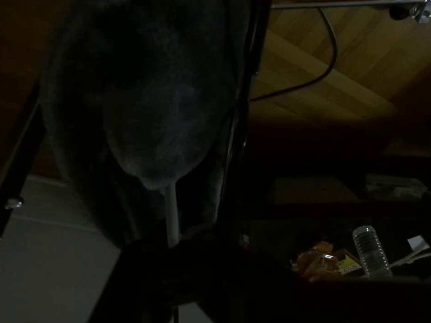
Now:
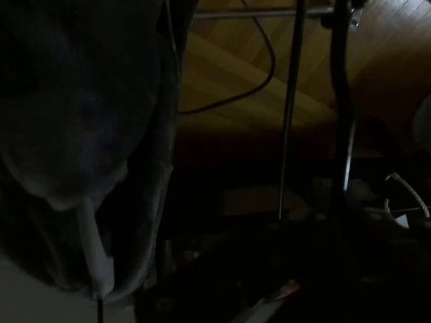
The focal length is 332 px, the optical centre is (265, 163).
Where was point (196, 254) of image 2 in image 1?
[246, 238]
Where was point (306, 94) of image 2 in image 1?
[367, 87]
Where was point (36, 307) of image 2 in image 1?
[101, 271]
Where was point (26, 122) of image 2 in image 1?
[134, 110]
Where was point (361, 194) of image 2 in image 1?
[417, 195]
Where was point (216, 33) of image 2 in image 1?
[280, 23]
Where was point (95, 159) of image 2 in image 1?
[186, 146]
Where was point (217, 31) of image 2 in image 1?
[281, 21]
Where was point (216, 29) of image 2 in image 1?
[280, 19]
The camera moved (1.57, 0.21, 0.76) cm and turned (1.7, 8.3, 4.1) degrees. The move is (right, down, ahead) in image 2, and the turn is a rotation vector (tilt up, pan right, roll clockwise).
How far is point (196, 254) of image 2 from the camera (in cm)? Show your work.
Match in image 1: (246, 238)
Lens distortion: small
With the camera's turn undone = (246, 238) rotated by (-1.7, -8.3, -4.1) degrees = (203, 253)
Disparity in x = 203 - 196 = 7 px, too small to triangulate
Depth by eye ≈ 80.9 cm
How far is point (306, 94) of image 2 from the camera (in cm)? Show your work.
Match in image 1: (367, 87)
Lens distortion: small
With the camera's turn undone = (367, 87) rotated by (-1.7, -8.3, -4.1) degrees = (311, 94)
Disparity in x = 311 - 306 = 5 px, too small to triangulate
Depth by eye ≈ 114.9 cm
